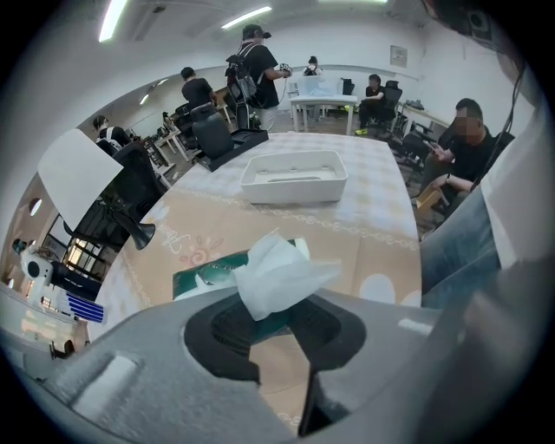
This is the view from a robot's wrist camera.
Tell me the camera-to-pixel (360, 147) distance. About 387 mm.
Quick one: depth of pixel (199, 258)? About 244 mm.
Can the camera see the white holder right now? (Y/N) Y.
